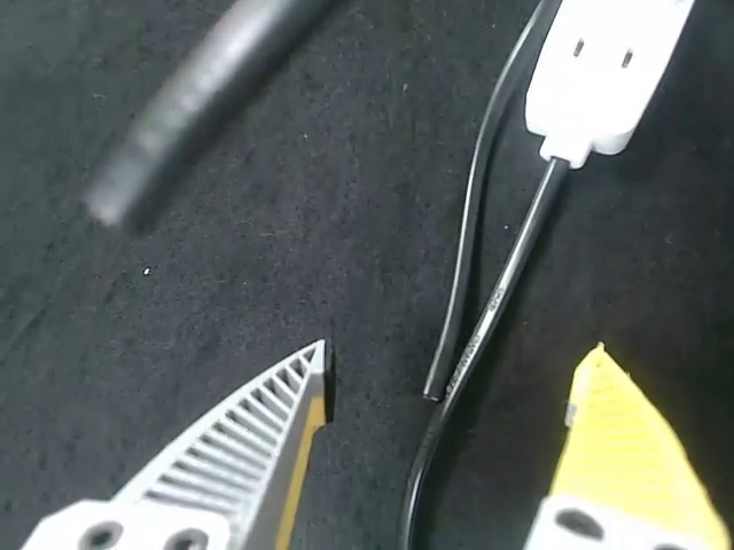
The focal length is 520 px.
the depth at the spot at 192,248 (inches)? 6.6
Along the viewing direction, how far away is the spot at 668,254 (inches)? 5.2
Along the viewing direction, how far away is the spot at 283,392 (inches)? 4.2
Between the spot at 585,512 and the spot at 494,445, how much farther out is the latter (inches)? 2.4
